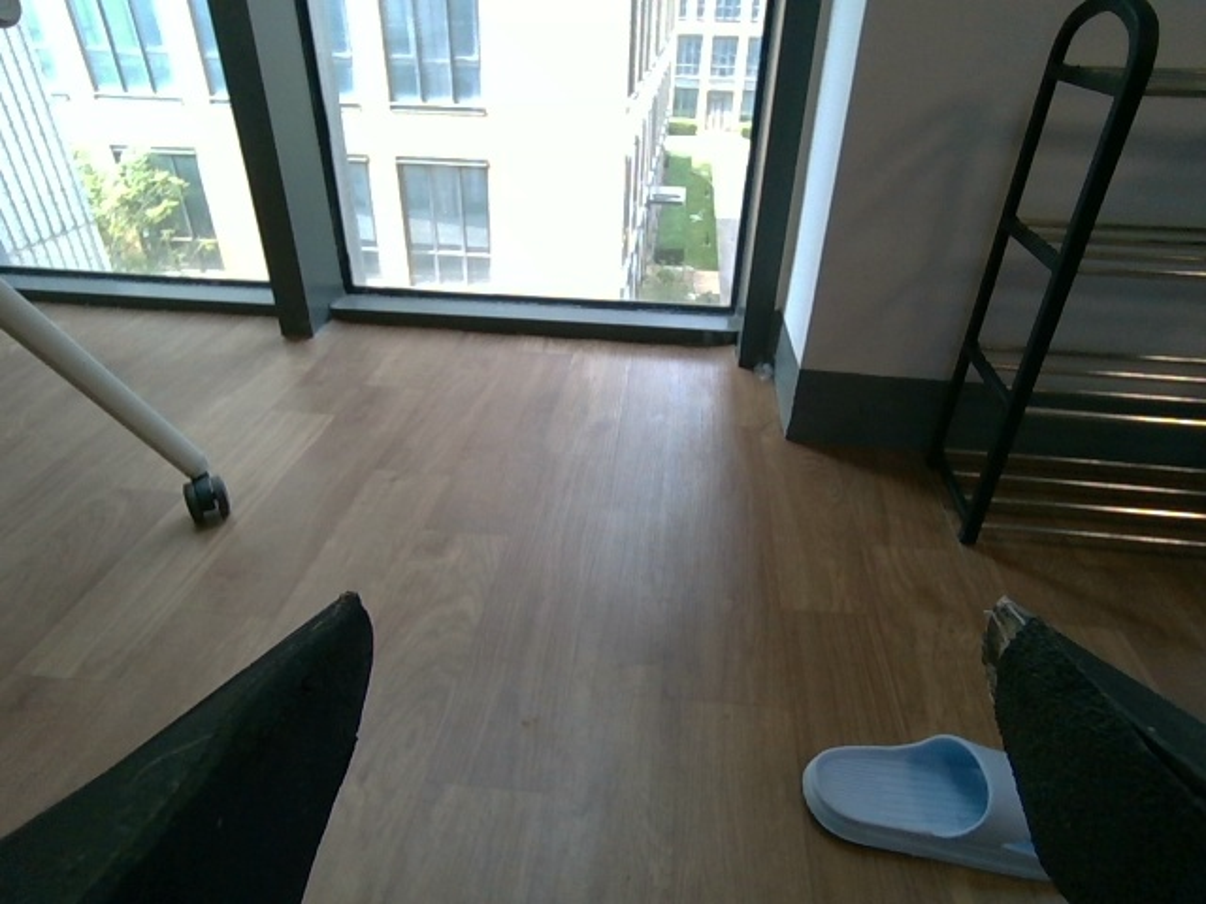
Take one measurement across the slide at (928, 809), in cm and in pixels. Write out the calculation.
True size ≈ 9.6 cm
Edge pixels: (919, 856), (944, 734)
Apparent size = √((944 − 919)² + (856 − 734)²) = 125 px
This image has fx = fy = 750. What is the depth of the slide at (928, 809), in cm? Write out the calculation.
Depth = focal length × true size ÷ apparent size = 750 × 9.6 ÷ 125 = 57.6 cm
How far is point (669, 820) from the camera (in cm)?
59.4
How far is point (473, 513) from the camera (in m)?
0.931
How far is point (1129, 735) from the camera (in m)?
0.073
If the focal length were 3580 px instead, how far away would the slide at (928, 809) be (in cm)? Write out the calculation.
Depth = focal length × true size ÷ apparent size = 3580 × 9.6 ÷ 125 = 274.9 cm
